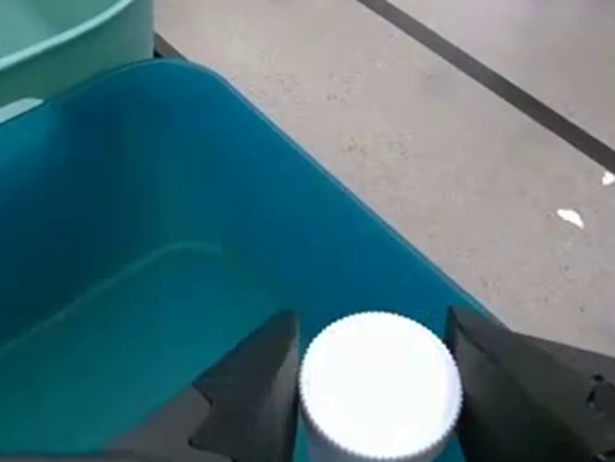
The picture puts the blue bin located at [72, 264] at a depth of 0.17 metres.
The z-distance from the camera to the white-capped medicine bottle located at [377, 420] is 0.09 metres.
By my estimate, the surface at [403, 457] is 0.09 metres from the camera.
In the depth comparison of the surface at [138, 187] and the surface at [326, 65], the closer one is the surface at [138, 187].
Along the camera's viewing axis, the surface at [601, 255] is 1.24 metres out.
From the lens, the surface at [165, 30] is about 1.61 metres away.
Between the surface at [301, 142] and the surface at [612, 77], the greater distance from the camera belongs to the surface at [612, 77].
